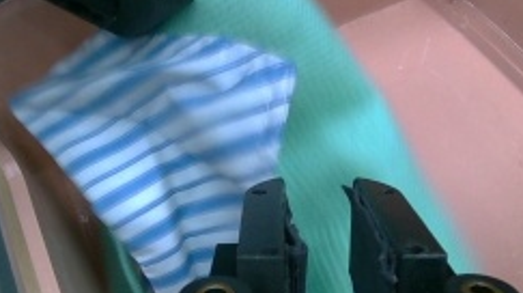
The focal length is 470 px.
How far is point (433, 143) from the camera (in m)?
0.231
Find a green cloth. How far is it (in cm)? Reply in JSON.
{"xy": [252, 7], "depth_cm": 12.5}
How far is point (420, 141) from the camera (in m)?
0.232
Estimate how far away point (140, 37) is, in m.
0.130
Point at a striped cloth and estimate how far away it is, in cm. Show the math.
Position in the image: (153, 115)
Endpoints: (92, 204), (280, 59)
Size in pixels = √((280 - 92)² + (204 - 59)²) = 237 px
Actual size ≈ 6.4 cm
Depth = focal length × actual size / size in pixels = 470 × 6.4 / 237 = 12.7 cm
